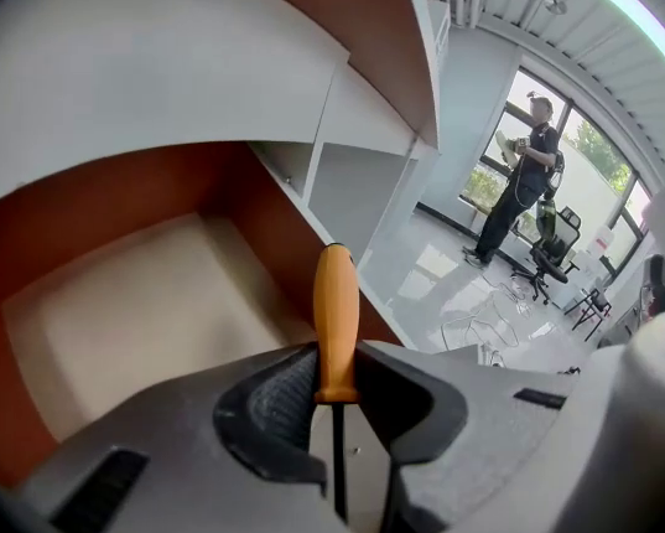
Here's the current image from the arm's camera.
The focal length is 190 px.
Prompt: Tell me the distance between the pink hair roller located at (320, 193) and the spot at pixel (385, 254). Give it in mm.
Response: Pink hair roller not found.

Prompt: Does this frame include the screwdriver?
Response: Yes.

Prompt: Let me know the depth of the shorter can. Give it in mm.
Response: Not in the image.

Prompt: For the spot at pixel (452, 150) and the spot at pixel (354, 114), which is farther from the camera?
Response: spot at pixel (452, 150)

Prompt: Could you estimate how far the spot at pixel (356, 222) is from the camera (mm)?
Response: 740

